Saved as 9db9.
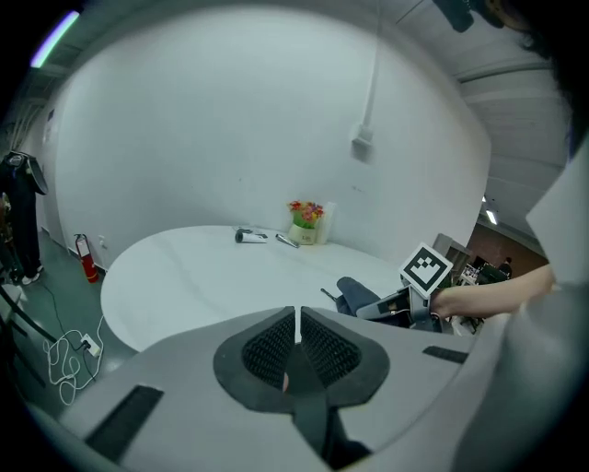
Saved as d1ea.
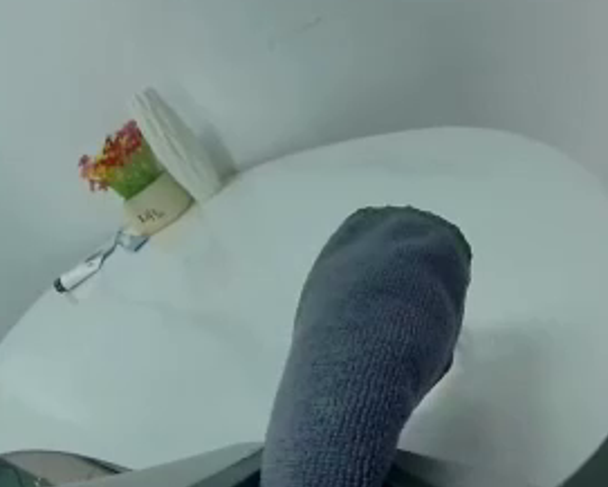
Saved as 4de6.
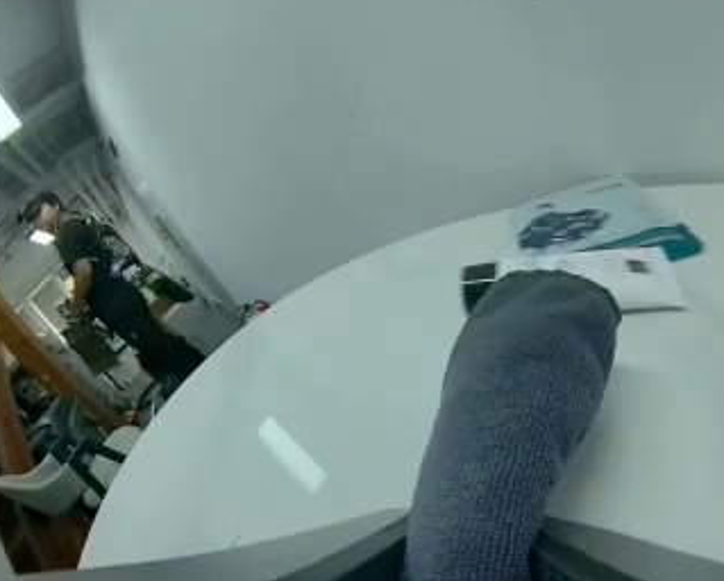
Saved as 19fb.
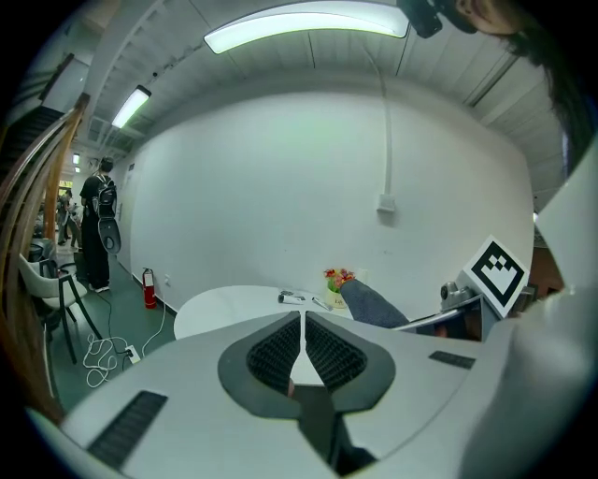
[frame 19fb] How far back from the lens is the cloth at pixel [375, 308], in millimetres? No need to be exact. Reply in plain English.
Its depth is about 162mm.
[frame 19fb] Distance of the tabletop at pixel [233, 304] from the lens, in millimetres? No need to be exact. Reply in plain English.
Looks like 544mm.
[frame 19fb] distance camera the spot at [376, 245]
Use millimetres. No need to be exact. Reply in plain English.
I'd estimate 732mm.
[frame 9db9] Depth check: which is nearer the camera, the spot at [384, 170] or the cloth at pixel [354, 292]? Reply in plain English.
Closer: the cloth at pixel [354, 292]
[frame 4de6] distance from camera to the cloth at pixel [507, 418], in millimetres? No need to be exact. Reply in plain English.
That's 78mm.
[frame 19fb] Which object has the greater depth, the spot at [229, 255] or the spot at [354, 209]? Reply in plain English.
That's the spot at [229, 255].
